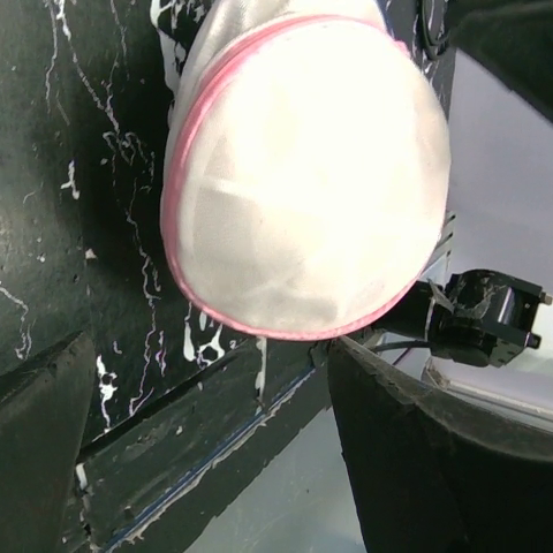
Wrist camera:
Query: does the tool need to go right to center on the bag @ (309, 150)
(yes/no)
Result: yes
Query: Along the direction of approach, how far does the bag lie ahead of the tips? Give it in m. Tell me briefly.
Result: 0.089 m.
